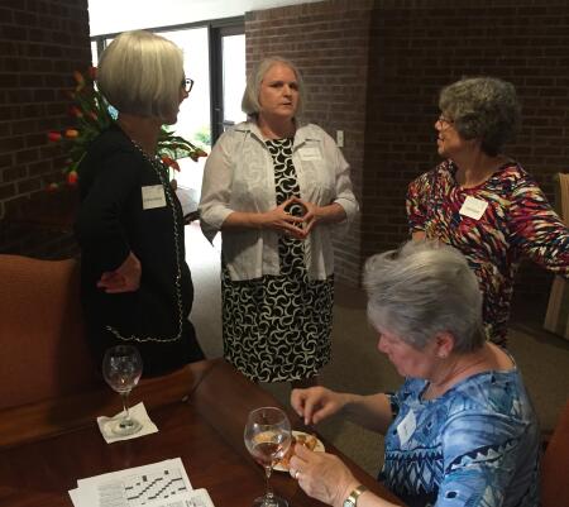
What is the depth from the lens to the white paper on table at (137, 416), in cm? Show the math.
Edge pixels: (101, 434), (149, 416)
Real size across the line of sight ≈ 11.7 cm
Apparent size = √((149 - 101)² + (434 - 416)²) = 51 px
Focal length ≈ 580 px
Distance from the camera = focal length × real size / apparent size = 580 × 11.7 / 51 = 133.1 cm
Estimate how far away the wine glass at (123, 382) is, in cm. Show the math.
Edge pixels: (121, 345), (121, 436)
Real size across the line of sight ≈ 20.9 cm
Apparent size = 436 - 345 = 91 px
Distance from the camera = focal length × real size / apparent size = 580 × 20.9 / 91 = 133.2 cm
